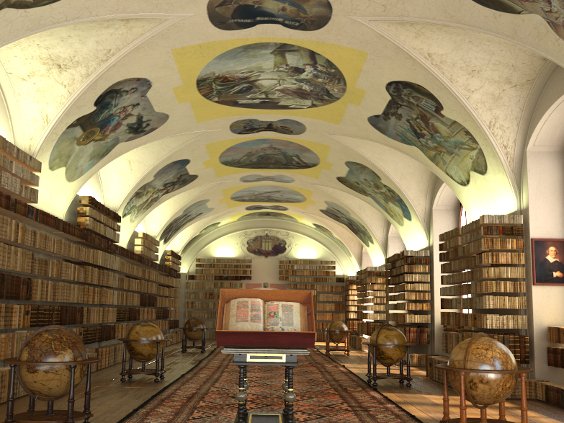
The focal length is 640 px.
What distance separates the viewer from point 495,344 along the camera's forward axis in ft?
27.9

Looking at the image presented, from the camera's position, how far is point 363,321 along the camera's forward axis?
120 feet

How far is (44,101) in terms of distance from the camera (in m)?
13.6

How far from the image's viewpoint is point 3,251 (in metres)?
11.9

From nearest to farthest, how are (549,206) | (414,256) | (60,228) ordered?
1. (549,206)
2. (60,228)
3. (414,256)

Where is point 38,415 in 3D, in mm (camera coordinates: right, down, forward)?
(-3286, 2751, 8469)

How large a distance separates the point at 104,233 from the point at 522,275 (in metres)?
11.9

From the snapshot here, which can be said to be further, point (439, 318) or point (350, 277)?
point (350, 277)

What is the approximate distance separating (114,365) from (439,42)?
12.9 m

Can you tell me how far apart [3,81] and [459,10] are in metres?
9.07

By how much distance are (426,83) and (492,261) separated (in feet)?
13.4

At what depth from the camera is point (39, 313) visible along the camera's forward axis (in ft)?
45.2

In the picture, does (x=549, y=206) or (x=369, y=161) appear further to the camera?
(x=369, y=161)

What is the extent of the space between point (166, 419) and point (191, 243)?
97.5 feet

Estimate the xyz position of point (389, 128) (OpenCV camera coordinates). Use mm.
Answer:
(2935, -2266, 17646)

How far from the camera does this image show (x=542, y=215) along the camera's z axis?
13.9 m

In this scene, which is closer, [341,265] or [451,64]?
[451,64]

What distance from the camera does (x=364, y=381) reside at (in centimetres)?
1564

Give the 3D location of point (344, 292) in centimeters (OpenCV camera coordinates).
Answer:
(382, 493, 3904)

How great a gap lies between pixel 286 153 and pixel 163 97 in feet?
26.5

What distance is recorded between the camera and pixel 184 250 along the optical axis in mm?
38443

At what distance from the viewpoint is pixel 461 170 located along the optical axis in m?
16.5

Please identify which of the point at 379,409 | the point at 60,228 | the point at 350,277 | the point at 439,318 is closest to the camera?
the point at 379,409
